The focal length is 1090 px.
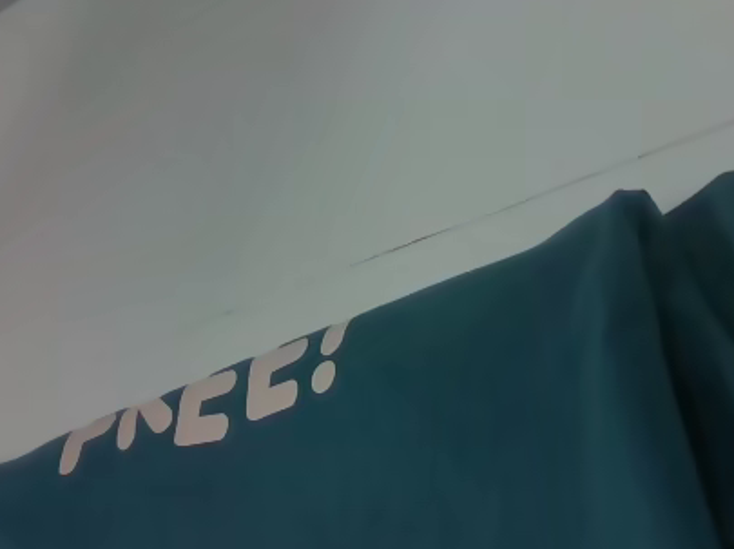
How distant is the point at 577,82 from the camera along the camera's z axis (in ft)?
1.565

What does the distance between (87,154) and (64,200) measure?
0.041 m

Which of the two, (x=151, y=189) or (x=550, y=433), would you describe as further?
(x=151, y=189)

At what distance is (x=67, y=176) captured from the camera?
0.801 m

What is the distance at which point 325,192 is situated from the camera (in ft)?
1.833

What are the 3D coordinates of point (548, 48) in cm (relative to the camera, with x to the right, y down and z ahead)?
(8.4, -10.5, 50.9)

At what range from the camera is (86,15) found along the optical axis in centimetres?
101.1

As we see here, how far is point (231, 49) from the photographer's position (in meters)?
0.751

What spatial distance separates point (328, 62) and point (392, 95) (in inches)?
3.34

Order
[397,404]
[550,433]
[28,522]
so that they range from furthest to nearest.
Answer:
[28,522]
[397,404]
[550,433]

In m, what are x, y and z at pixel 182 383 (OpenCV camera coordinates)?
(-0.089, 0.053, 0.534)

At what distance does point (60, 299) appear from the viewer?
0.680 meters

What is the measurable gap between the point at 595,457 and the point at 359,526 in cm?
10.1

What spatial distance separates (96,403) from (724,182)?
347 mm

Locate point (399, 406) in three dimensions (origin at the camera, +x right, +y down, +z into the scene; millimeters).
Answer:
(12, 49, 408)

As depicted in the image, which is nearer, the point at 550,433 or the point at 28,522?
the point at 550,433

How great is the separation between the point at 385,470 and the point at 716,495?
0.131 m

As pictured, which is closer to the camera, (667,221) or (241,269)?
(667,221)

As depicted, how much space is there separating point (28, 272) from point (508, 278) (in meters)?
0.437

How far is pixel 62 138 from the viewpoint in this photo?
0.855 m

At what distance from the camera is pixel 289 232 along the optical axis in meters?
0.556

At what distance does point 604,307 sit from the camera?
339mm

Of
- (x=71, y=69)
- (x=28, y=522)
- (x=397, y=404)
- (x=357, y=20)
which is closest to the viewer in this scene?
(x=397, y=404)
